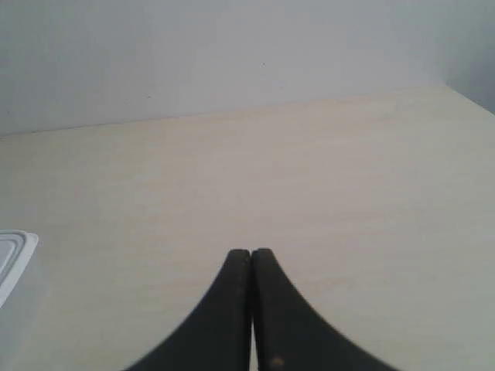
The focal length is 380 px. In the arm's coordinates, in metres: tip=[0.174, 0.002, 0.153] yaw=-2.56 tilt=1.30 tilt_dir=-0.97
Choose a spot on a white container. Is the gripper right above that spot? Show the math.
White container: pixel (15, 259)
Going straight down, the gripper lands: below the image
Offset right in the image ≈ -0.203 m
Offset up in the image ≈ 0.142 m
Image right, in the arm's axes = (cos(yaw), sin(yaw)) = (cos(-2.56), sin(-2.56)) = (-0.836, -0.549)
Image up, in the arm's axes = (-sin(yaw), cos(yaw)) = (0.549, -0.836)
Move = offset right × image right + offset up × image up = -0.203 × (-0.836, -0.549) + 0.142 × (0.549, -0.836) = (0.248, -0.007) m
Goal = tip + move = (0.174, 0.002) + (0.248, -0.007) = (0.422, -0.005) m
Distance to move = √(0.248² + (-0.007)²) = 0.248 m
Lined up (within 0.02 m)? 0.248 ≥ 0.02, so no
